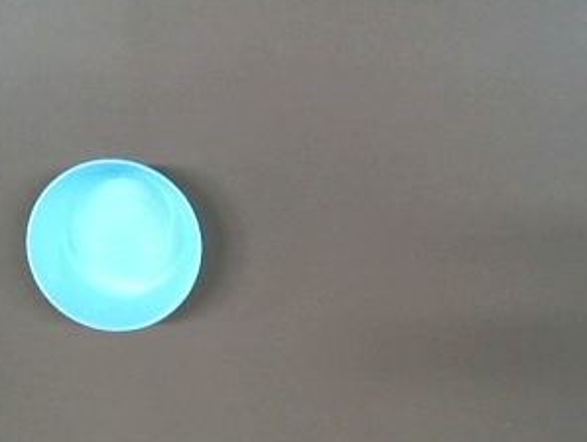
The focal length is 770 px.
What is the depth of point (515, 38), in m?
0.528
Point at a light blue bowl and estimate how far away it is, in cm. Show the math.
Location: (113, 241)
Edges: (26, 244), (201, 244)
Size in pixels = 201 - 26 = 175 px
Physical size ≈ 12.1 cm
Depth = focal length · physical size / size in pixels = 770 · 12.1 / 175 = 53.2 cm
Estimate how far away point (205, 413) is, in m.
0.584
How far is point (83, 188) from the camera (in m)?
0.550
